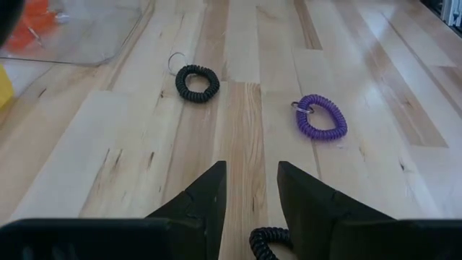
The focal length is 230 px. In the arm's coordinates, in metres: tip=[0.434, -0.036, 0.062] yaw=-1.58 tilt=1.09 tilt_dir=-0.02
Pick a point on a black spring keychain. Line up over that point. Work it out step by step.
Black spring keychain: at (271, 242)
Going straight down, the gripper lands at: (246, 228)
Error right in the image ≈ 0.016 m
Error up in the image ≈ -0.011 m
Image right, in the arm's axes = (cos(yaw), sin(yaw)) = (cos(-1.58), sin(-1.58)) = (-0.009, -1.000)
Image up, in the arm's axes = (-sin(yaw), cos(yaw)) = (1.000, -0.009)
Move = error right × image right + error up × image up = 0.016 × (-0.009, -1.000) + (-0.011) × (1.000, -0.009) = (-0.011, -0.016) m
Target = tip + move = (0.434, -0.036) + (-0.011, -0.016) = (0.423, -0.052) m
Length of the move = √((-0.011)² + (-0.016)²) = 0.019 m
Lined up before moving (within 0.02 m)? 0.019 < 0.02, so yes
